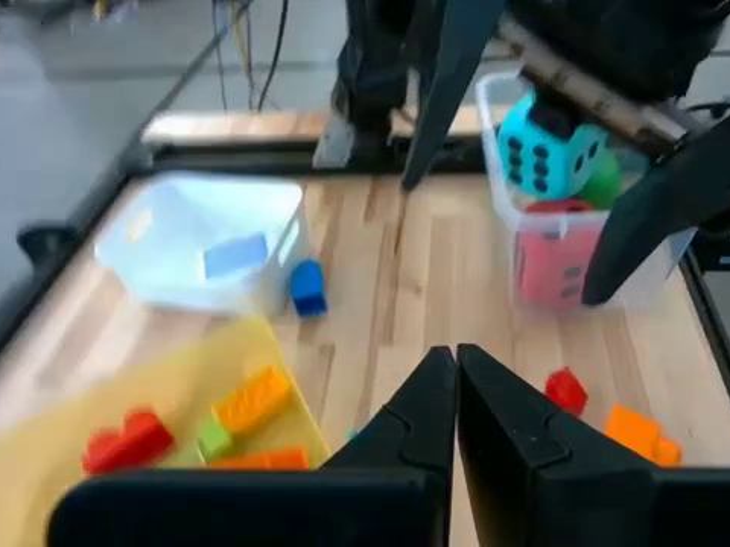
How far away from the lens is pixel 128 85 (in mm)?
3148

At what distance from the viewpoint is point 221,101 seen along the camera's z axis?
287.1 centimetres

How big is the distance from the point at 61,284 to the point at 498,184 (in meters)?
0.535

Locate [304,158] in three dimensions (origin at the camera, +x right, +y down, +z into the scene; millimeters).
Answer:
(-85, -167, 729)

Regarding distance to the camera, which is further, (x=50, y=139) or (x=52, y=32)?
(x=52, y=32)

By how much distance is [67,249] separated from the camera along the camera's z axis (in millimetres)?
656

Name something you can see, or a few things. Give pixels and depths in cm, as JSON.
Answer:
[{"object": "pink die", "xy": [551, 262], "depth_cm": 43.4}, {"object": "red block", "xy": [566, 391], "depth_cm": 39.9}, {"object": "teal die", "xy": [546, 149], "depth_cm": 44.5}, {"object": "blue block", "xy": [306, 286], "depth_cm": 52.6}]

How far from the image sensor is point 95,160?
8.534 ft

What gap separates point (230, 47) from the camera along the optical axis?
11.071 feet

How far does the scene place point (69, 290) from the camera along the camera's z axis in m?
0.618

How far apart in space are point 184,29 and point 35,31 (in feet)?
4.024

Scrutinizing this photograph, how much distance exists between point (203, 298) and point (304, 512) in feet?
1.736

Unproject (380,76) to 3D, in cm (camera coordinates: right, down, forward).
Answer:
(2.0, -23.3, 58.4)

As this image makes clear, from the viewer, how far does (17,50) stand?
3.755m

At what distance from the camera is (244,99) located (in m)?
2.852

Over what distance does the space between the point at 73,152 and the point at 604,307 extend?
2871mm

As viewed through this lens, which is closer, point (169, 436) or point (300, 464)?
point (300, 464)

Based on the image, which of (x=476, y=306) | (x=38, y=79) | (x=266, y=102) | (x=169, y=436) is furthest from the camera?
(x=38, y=79)
